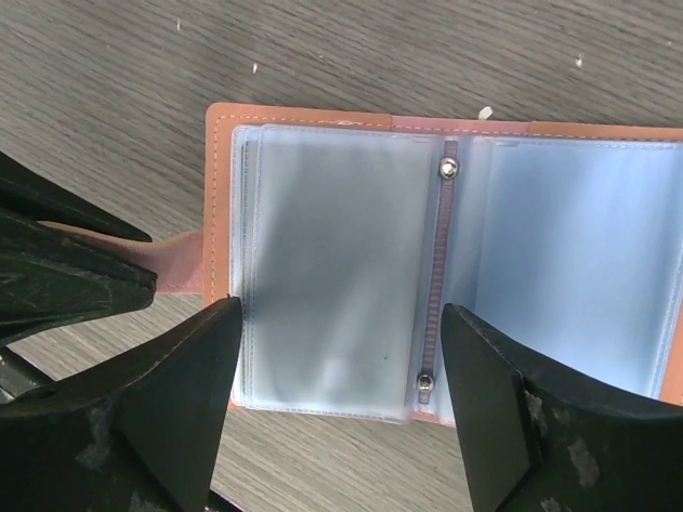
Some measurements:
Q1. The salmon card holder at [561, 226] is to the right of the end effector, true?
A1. yes

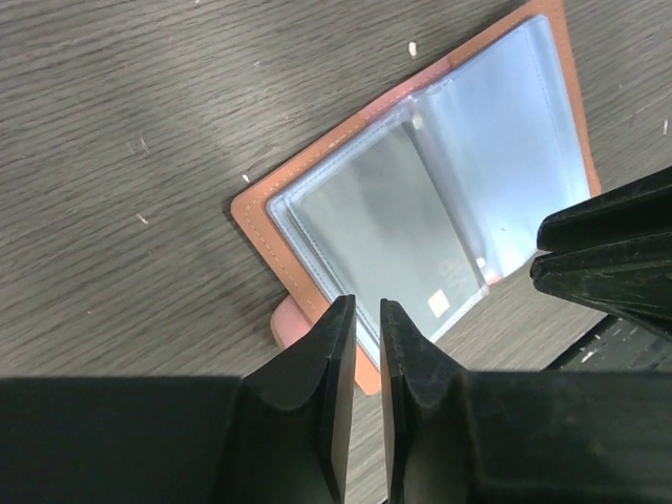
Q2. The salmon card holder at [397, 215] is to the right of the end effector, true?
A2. yes

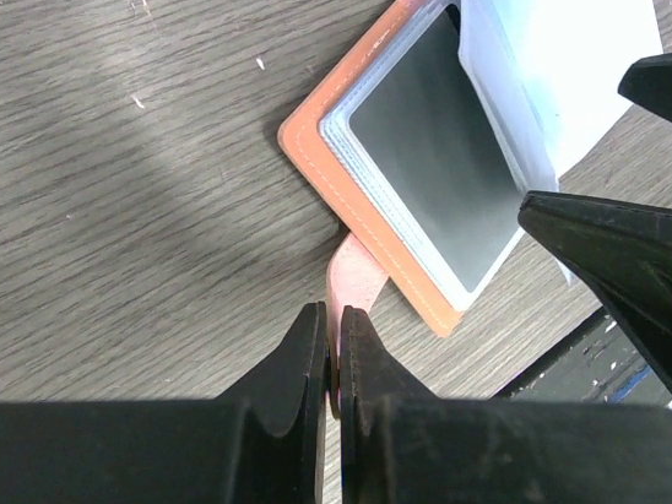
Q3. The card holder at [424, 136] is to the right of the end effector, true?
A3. yes

